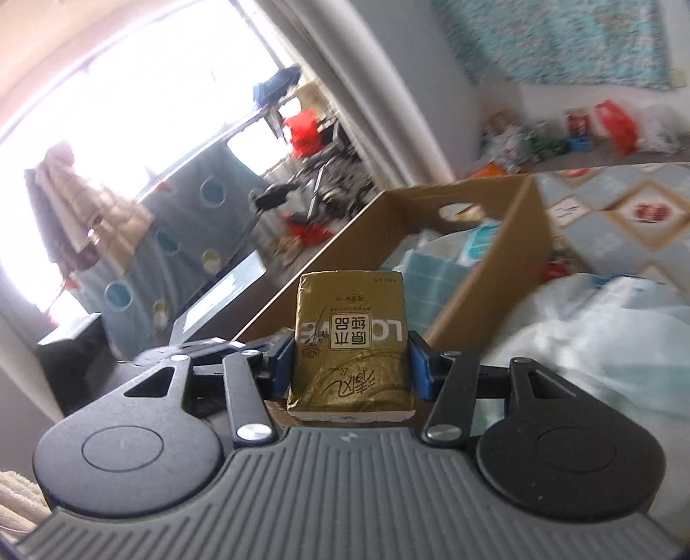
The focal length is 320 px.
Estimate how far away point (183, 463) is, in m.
0.04
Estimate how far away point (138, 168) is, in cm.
214.6
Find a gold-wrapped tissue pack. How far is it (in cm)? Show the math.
Position in the image: (350, 340)
Edges: (296, 346), (406, 346)
Apparent size = 406 − 296 = 110 px
Real size ≈ 4.3 cm
Distance from the camera = focal length × real size / apparent size = 320 × 4.3 / 110 = 12.5 cm
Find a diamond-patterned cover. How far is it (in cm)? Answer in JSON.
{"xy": [625, 207], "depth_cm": 35.7}
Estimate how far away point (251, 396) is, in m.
0.07
